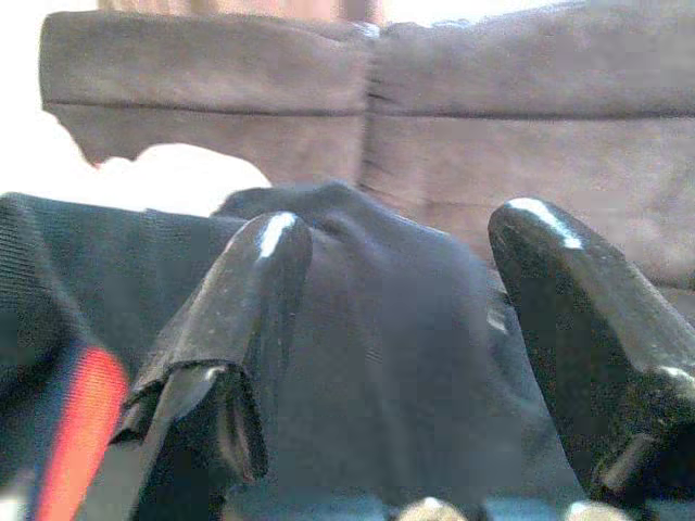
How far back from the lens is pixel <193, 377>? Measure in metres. 0.057 metres
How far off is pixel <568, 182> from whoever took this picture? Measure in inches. 32.5 inches
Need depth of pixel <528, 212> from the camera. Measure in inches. 3.5 inches
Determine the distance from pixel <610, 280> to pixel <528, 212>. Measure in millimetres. 27 millimetres
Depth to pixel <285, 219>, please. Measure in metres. 0.085 metres
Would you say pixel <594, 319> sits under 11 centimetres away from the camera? yep
